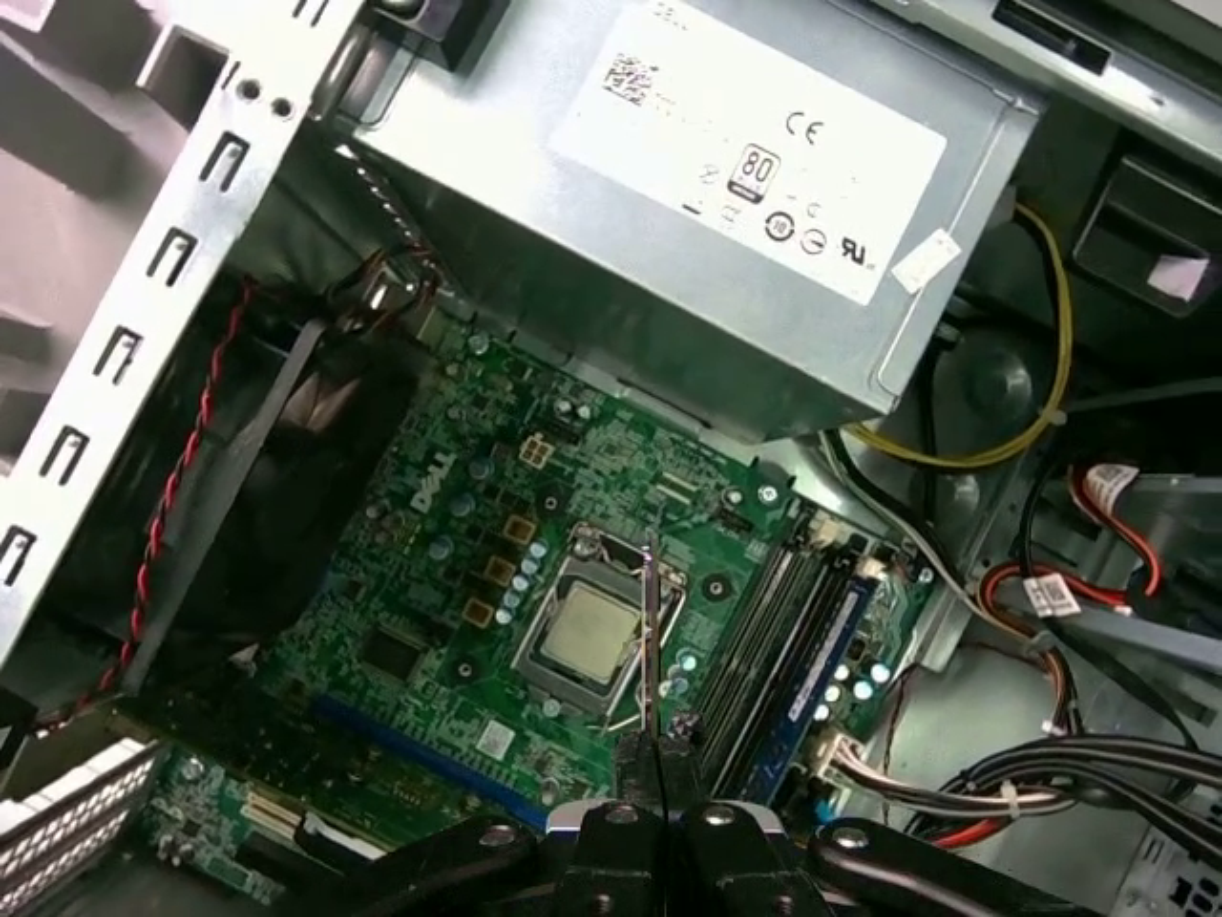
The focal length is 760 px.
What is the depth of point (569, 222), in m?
0.165
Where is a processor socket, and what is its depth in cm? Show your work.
Pixel: (579, 650)
Edge pixels: (560, 700), (631, 544)
Span in pixels = sqrt((631 - 560)^2 + (700 - 544)^2) = 171 px
Physical span ≈ 6.8 cm
Depth = focal length * physical span / span in pixels = 760 * 6.8 / 171 = 30.2 cm
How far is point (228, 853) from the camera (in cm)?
29.8
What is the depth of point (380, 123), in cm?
16.5
